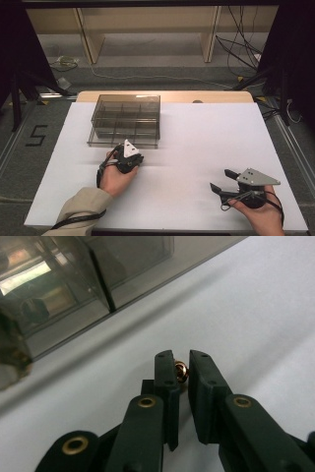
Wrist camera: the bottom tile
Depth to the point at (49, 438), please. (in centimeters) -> 10.6
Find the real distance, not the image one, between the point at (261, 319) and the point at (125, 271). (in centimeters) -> 9.8
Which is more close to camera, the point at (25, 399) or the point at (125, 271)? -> point at (25, 399)
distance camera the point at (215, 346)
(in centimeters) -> 12.4
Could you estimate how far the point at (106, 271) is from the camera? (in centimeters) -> 14.4
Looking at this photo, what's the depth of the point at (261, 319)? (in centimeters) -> 13.0
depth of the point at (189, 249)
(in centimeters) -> 17.5
